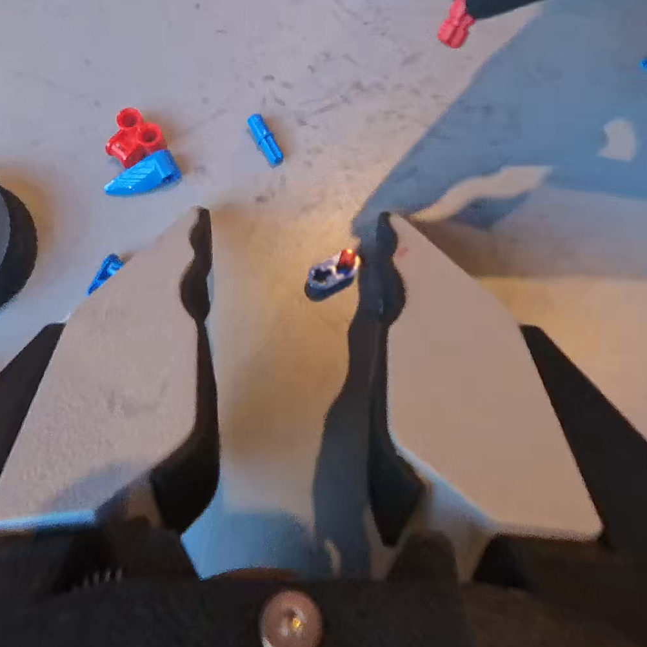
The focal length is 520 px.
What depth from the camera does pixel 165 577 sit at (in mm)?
60

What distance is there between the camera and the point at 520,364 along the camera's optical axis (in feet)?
0.287

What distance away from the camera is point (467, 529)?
0.068 meters

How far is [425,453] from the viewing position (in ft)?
0.242

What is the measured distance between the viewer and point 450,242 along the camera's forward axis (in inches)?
6.07

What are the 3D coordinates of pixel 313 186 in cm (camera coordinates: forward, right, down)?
(15.4, -0.3, -4.3)

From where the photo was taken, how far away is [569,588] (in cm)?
6.2

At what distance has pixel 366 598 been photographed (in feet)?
0.183

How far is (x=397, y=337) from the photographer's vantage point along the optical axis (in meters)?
0.092

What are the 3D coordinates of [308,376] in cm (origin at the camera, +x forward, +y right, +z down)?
(14.8, -0.5, 1.3)

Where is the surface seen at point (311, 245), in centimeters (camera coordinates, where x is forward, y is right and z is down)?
(15.2, -0.4, -2.4)

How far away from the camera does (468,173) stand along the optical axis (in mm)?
157
